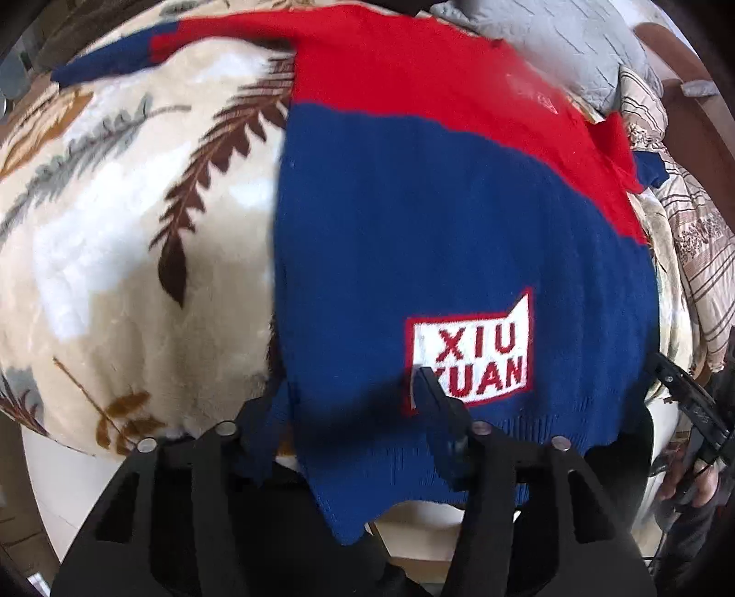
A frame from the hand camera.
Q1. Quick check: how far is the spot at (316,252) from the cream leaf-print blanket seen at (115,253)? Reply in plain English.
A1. In the real scene, the spot at (316,252) and the cream leaf-print blanket seen at (115,253) are separated by 4.2 inches, point to point.

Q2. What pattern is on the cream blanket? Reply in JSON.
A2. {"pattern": "leaves"}

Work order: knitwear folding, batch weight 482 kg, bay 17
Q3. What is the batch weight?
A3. The batch weight is 482 kg.

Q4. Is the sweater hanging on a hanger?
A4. No, it's laid out flat.

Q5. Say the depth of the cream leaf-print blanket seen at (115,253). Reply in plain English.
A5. The photo places the cream leaf-print blanket seen at (115,253) at a depth of 4.1 inches.

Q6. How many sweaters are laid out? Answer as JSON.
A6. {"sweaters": 1}

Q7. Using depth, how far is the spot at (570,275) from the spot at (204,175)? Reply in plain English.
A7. The distance of the spot at (570,275) from the spot at (204,175) is about 8.5 inches.

